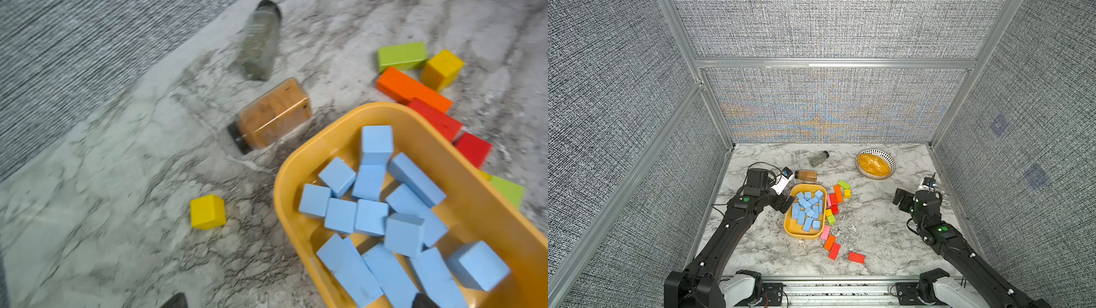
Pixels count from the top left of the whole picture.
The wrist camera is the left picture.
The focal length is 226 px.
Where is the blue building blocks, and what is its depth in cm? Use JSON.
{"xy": [384, 215], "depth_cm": 22.6}
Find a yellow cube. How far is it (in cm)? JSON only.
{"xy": [207, 211], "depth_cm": 25.9}
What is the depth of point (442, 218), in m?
0.24
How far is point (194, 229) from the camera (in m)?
0.29
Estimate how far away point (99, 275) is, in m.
0.29
